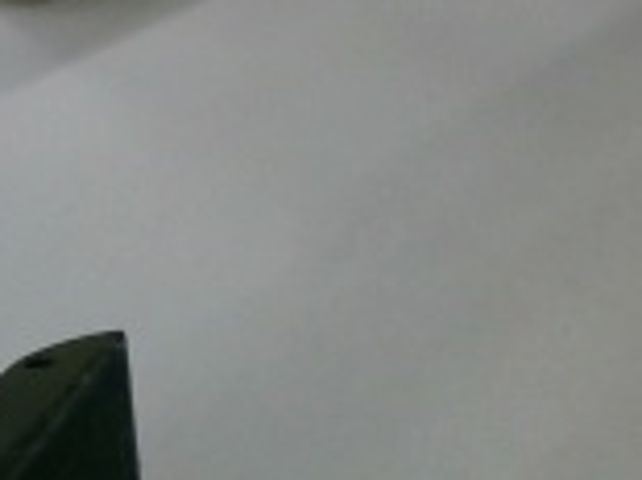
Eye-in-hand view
### How far away does the spot at column 387, row 444 sit from the point where this was shot? Round it. Answer in a sentence.
The range from the camera to the spot at column 387, row 444 is 0.16 meters.

### What's the camera's distance to the spot at column 374, row 308? Round it. Answer in a sentence.
In this image, the depth of the spot at column 374, row 308 is roughly 0.19 meters.

### What is the Euclidean distance between the spot at column 374, row 308 and the spot at column 387, row 444? Round it. Answer in a sentence.
Taking depth into account, the spot at column 374, row 308 and the spot at column 387, row 444 are 0.03 meters apart.

